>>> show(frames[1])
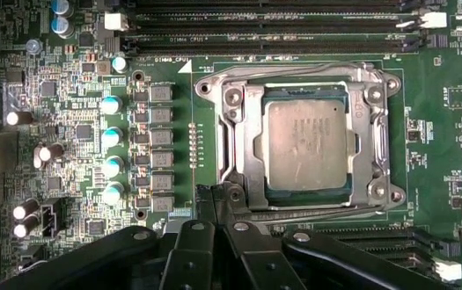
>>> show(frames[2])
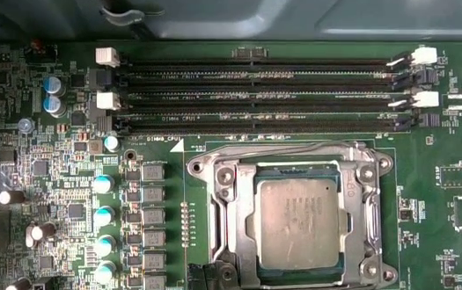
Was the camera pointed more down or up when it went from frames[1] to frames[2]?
up
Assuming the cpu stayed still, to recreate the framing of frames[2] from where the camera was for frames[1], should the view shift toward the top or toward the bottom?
toward the top
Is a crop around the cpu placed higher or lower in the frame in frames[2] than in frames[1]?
lower
